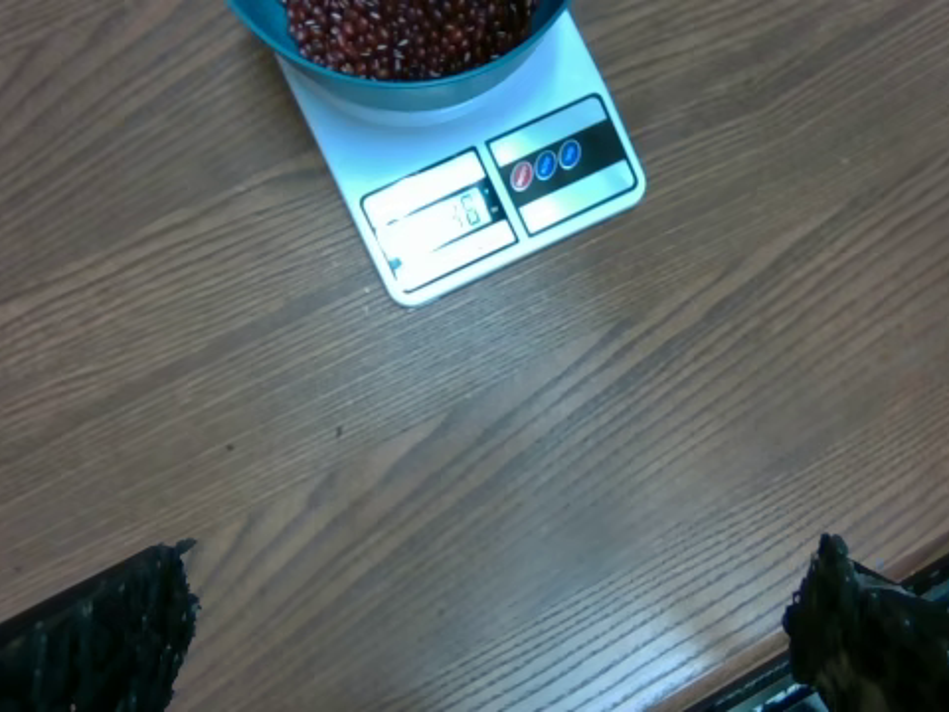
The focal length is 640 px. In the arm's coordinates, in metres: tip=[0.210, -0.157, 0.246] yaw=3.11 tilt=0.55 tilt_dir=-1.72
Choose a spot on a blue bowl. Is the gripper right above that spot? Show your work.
Blue bowl: at (445, 91)
Going straight down, the gripper lands at: (466, 460)
Gap right in the image ≈ -0.013 m
Gap up in the image ≈ 0.163 m
Image right, in the arm's axes = (cos(yaw), sin(yaw)) = (cos(3.11), sin(3.11)) = (-1.000, 0.032)
Image up, in the arm's axes = (-sin(yaw), cos(yaw)) = (-0.032, -1.000)
Move = gap right × image right + gap up × image up = -0.013 × (-1.000, 0.032) + 0.163 × (-0.032, -1.000) = (0.008, -0.163) m
Goal = tip + move = (0.210, -0.157) + (0.008, -0.163) = (0.218, -0.320) m
Distance to move = √(0.008² + (-0.163)²) = 0.163 m
Lined up (within 0.02 m)? 0.163 ≥ 0.02, so no
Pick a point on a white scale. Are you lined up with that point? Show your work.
White scale: at (475, 178)
Going straight down, the gripper lands at: (466, 460)
Gap right in the image ≈ 0.001 m
Gap up in the image ≈ 0.149 m
Image right, in the arm's axes = (cos(yaw), sin(yaw)) = (cos(3.11), sin(3.11)) = (-1.000, 0.032)
Image up, in the arm's axes = (-sin(yaw), cos(yaw)) = (-0.032, -1.000)
Move = gap right × image right + gap up × image up = 0.001 × (-1.000, 0.032) + 0.149 × (-0.032, -1.000) = (-0.006, -0.149) m
Goal = tip + move = (0.210, -0.157) + (-0.006, -0.149) = (0.204, -0.306) m
Distance to move = √((-0.006)² + (-0.149)²) = 0.149 m
Lined up (within 0.02 m)? 0.149 ≥ 0.02, so no
